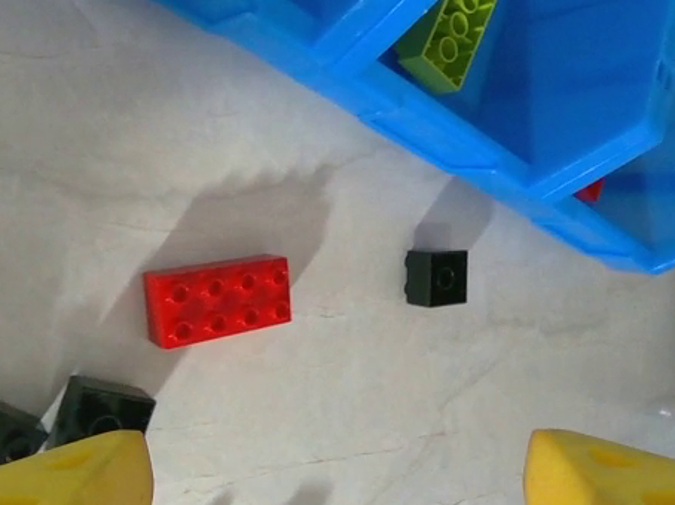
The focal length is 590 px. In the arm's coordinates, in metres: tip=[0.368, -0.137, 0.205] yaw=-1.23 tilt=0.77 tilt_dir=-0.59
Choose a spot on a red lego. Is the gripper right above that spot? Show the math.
Red lego: pixel (196, 303)
Going straight down, the gripper lands at: (59, 321)
Offset right in the image ≈ 0.051 m
Offset up in the image ≈ 0.005 m
Image right, in the arm's axes = (cos(yaw), sin(yaw)) = (cos(-1.23), sin(-1.23)) = (0.334, -0.942)
Image up, in the arm's axes = (-sin(yaw), cos(yaw)) = (0.942, 0.334)
Move = offset right × image right + offset up × image up = 0.051 × (0.334, -0.942) + 0.005 × (0.942, 0.334) = (0.022, -0.046) m
New position = tip + move = (0.368, -0.137) + (0.022, -0.046) = (0.390, -0.183) m
Length of the move = √(0.022² + (-0.046)²) = 0.051 m
Lined up (within 0.02 m)? 0.051 ≥ 0.02, so no
